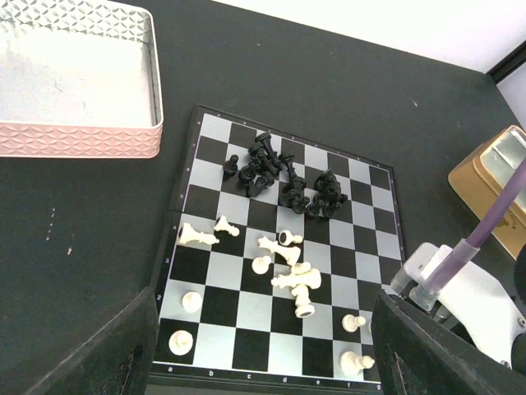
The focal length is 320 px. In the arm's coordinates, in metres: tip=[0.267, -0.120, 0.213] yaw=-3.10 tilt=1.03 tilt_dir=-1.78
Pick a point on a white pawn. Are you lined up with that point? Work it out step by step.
White pawn: at (222, 224)
Where the gripper would land if lowered vertically: (176, 358)
Error right in the image ≈ 0.024 m
Error up in the image ≈ 0.112 m
Image right, in the arm's axes = (cos(yaw), sin(yaw)) = (cos(-3.10), sin(-3.10)) = (-0.999, -0.042)
Image up, in the arm's axes = (-sin(yaw), cos(yaw)) = (0.042, -0.999)
Move = error right · image right + error up · image up = 0.024 · (-0.999, -0.042) + 0.112 · (0.042, -0.999) = (-0.019, -0.113) m
New position = tip + move = (0.267, -0.120) + (-0.019, -0.113) = (0.248, -0.233) m
Length of the move = √((-0.019)² + (-0.113)²) = 0.115 m
Lined up (within 0.02 m)? 0.115 ≥ 0.02, so no
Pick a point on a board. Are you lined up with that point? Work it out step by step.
Board: at (252, 345)
Where the gripper would land if lowered vertically: (176, 358)
Error right in the image ≈ 0.061 m
Error up in the image ≈ 0.012 m
Image right, in the arm's axes = (cos(yaw), sin(yaw)) = (cos(-3.10), sin(-3.10)) = (-0.999, -0.042)
Image up, in the arm's axes = (-sin(yaw), cos(yaw)) = (0.042, -0.999)
Move = error right · image right + error up · image up = 0.061 · (-0.999, -0.042) + 0.012 · (0.042, -0.999) = (-0.060, -0.015) m
New position = tip + move = (0.267, -0.120) + (-0.060, -0.015) = (0.207, -0.135) m
Length of the move = √((-0.060)² + (-0.015)²) = 0.062 m
Lined up (within 0.02 m)? 0.062 ≥ 0.02, so no
